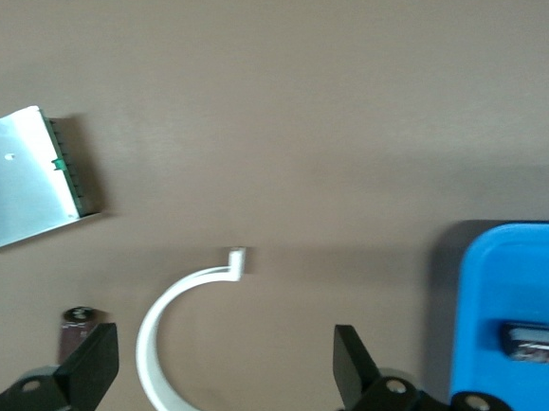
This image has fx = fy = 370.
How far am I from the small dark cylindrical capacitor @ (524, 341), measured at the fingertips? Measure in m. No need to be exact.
approx 0.26 m
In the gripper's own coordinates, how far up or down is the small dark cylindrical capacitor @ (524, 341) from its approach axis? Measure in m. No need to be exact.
In the gripper frame, the vertical correction needed to align with the small dark cylindrical capacitor @ (524, 341) is 0.06 m down.
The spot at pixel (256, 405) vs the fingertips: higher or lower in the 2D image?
In the 2D image, the spot at pixel (256, 405) appears lower than the fingertips.
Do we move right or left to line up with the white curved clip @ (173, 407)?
From what I can see, left.
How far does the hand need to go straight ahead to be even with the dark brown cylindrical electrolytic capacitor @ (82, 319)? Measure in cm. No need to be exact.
About 16 cm.
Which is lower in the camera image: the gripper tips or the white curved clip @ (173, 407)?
The white curved clip @ (173, 407) is lower in the camera image.
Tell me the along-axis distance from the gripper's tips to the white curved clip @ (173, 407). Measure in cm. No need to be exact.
It's 16 cm.
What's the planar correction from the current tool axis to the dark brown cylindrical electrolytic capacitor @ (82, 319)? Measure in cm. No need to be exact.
The gripper should go 14 cm left and 6 cm down.
